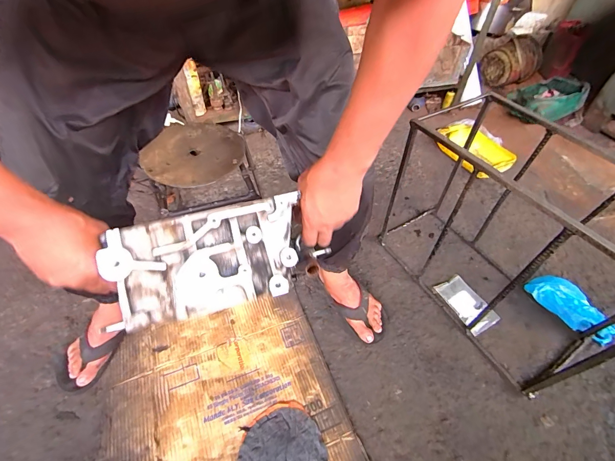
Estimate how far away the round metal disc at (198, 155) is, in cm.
74.1
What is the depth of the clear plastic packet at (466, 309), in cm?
84.9
